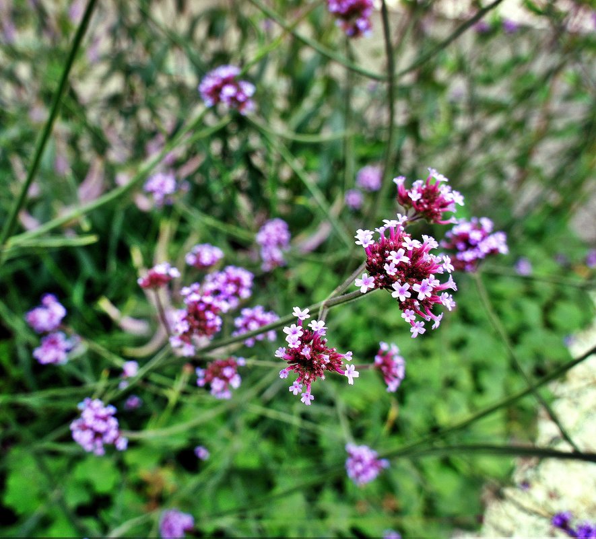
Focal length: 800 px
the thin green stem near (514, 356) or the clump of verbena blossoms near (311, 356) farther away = the thin green stem
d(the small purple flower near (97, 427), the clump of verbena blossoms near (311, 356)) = 12.0 cm
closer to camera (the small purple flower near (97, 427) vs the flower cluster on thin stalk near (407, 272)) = the flower cluster on thin stalk
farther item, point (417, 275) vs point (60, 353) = point (60, 353)
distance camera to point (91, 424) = 31.6 cm
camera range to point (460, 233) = 31.7 cm
